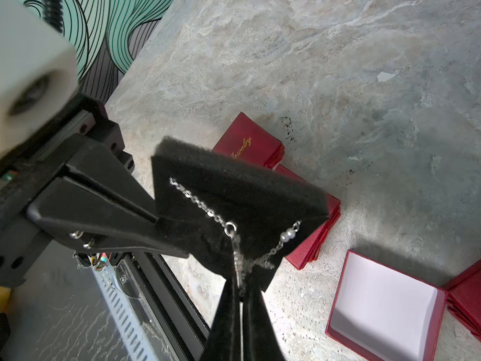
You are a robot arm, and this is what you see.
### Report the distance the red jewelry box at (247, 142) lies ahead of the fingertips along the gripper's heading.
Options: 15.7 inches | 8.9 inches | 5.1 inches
8.9 inches

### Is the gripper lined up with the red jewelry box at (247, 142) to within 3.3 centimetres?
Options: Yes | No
Yes

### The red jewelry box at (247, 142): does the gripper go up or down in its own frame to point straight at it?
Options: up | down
down

